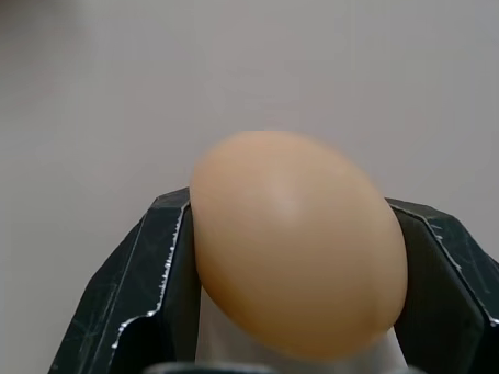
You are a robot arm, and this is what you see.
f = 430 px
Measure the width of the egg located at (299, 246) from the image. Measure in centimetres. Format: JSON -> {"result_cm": 3.8}
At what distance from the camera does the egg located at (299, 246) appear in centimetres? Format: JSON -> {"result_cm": 7.2}
